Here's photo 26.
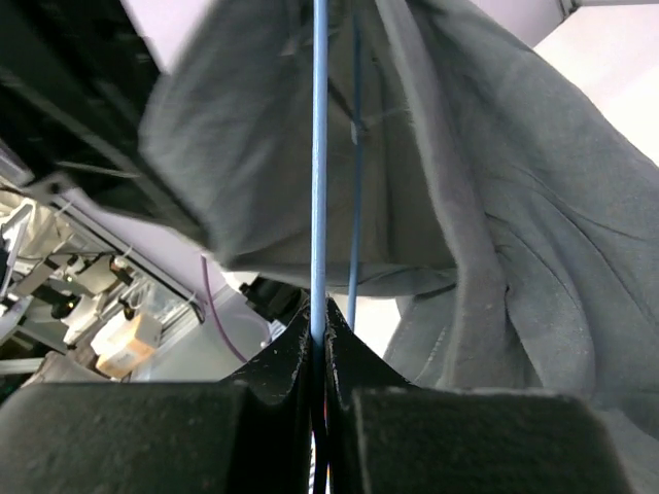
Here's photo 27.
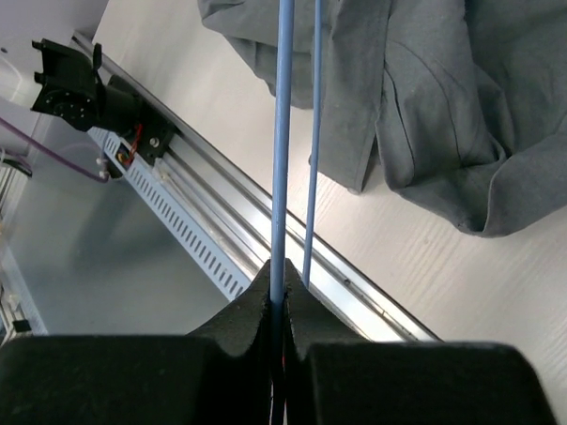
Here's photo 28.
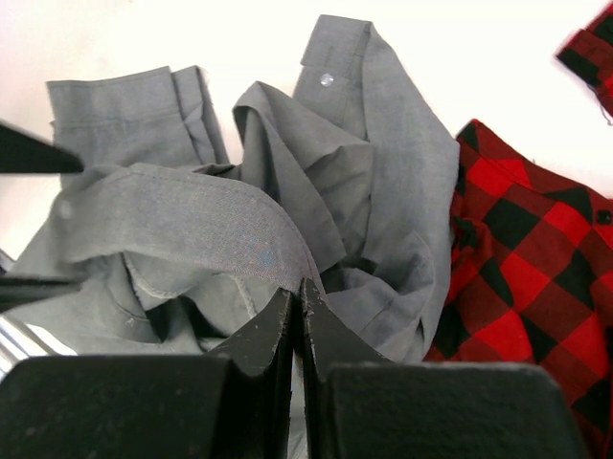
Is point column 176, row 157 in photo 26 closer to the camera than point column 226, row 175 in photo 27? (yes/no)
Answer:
yes
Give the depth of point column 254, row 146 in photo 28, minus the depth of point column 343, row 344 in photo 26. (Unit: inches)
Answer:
6.2
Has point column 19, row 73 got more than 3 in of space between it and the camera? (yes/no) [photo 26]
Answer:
yes
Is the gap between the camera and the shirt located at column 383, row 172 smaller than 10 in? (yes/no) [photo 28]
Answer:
no
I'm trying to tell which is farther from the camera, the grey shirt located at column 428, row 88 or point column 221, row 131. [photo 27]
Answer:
point column 221, row 131
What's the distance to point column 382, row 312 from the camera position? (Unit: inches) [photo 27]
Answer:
13.1
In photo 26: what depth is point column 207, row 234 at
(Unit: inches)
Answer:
6.0
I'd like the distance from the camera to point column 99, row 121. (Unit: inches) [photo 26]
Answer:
5.5
